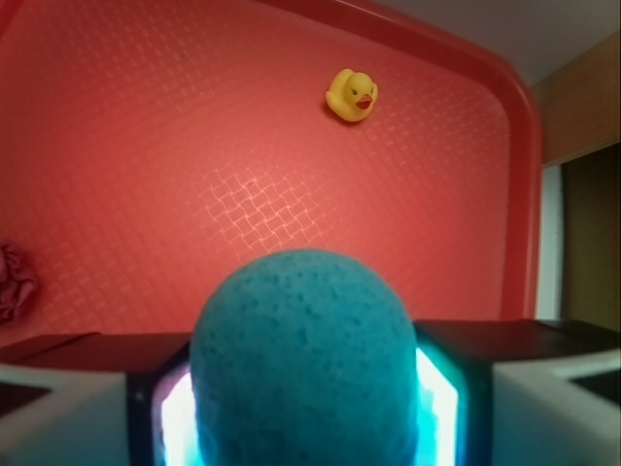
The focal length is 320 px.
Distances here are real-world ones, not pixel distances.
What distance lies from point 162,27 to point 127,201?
0.388ft

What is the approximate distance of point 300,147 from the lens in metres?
0.209

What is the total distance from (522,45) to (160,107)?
26.2 cm

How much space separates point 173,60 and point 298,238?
13.9 centimetres

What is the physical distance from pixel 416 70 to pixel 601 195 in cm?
17.4

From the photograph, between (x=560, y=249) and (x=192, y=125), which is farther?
(x=560, y=249)

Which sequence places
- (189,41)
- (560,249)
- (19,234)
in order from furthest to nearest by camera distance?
(560,249), (189,41), (19,234)

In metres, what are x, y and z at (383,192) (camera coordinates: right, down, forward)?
(0.060, -0.031, 0.217)

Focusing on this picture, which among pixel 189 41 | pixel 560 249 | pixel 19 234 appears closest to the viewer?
pixel 19 234

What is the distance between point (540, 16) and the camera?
19.5 cm

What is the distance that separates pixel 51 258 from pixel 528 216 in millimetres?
312

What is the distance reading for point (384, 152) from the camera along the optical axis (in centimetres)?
22.1

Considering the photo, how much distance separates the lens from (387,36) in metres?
0.228

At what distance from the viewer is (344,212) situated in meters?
0.210

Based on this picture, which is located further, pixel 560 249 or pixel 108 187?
pixel 560 249

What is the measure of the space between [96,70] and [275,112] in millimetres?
114

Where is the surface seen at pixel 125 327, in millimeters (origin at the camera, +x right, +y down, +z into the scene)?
(-95, 50, 175)

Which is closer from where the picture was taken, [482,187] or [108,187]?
[108,187]

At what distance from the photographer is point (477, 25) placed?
0.220 m

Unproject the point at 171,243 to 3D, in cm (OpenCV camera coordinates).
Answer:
(-7.2, 0.3, 18.5)

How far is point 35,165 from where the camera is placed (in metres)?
0.174

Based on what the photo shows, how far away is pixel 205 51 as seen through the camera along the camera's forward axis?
20.4 centimetres

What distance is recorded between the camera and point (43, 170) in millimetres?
175
